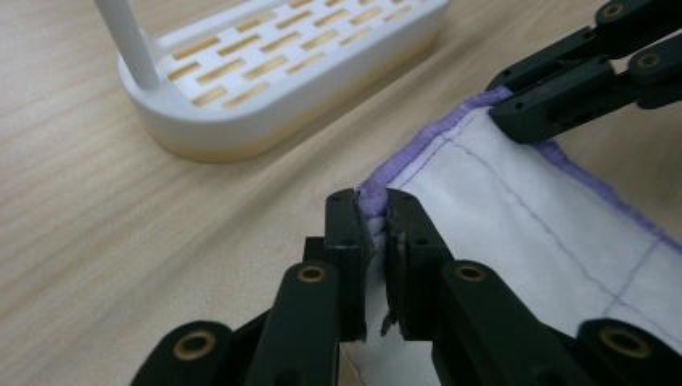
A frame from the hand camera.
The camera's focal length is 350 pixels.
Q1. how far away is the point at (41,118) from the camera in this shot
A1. 5.4 inches

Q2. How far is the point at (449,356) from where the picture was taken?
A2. 2.6 inches

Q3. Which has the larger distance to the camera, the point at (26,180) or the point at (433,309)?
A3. The point at (26,180)

